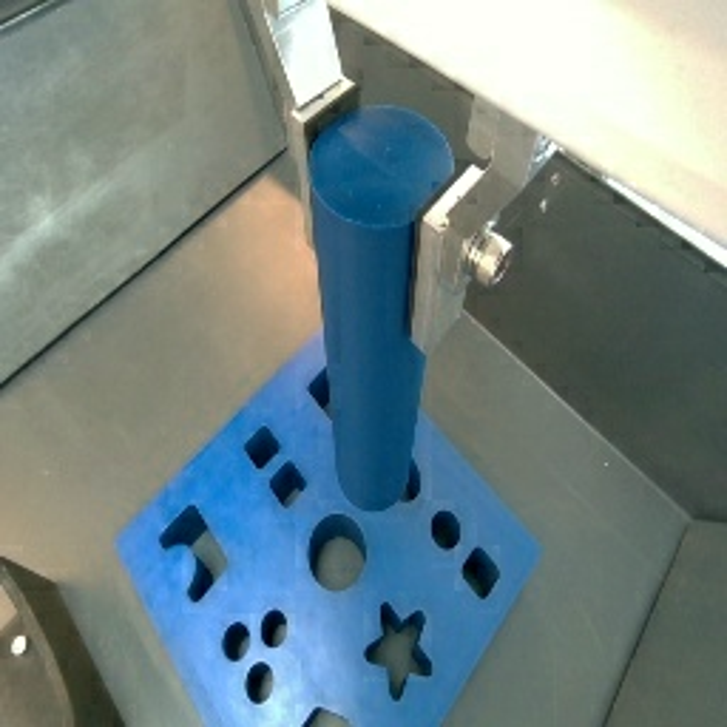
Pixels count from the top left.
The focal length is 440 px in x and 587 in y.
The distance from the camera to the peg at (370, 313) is 0.13 m.
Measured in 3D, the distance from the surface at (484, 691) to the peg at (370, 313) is 0.30 m.
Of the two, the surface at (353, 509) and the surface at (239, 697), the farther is the surface at (353, 509).
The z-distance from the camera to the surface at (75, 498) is 0.39 m.
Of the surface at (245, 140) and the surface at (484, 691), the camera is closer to the surface at (484, 691).
